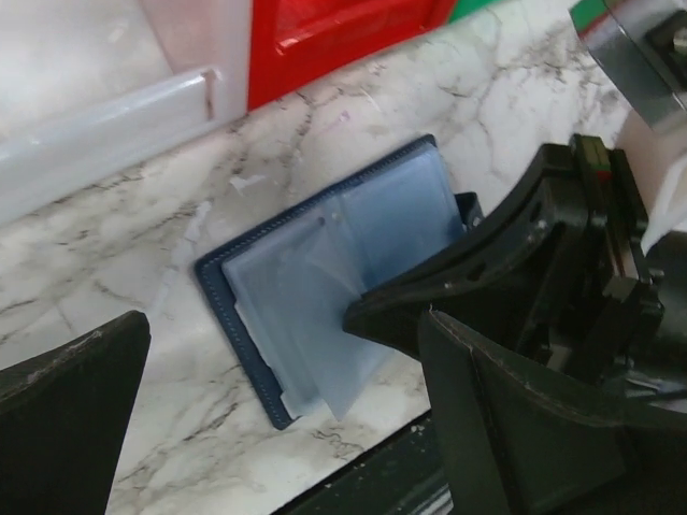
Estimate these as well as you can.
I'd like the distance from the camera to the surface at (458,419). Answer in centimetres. 11.6 centimetres
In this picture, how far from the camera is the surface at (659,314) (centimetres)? 15.4 centimetres
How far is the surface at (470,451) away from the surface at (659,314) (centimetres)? 8.8 centimetres
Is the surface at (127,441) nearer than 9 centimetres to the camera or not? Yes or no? no
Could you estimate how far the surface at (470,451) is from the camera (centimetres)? 10.7 centimetres
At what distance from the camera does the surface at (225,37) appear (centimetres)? 14.7 centimetres
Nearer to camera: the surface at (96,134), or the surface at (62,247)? the surface at (96,134)
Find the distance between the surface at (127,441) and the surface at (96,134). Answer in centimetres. 13.6 centimetres
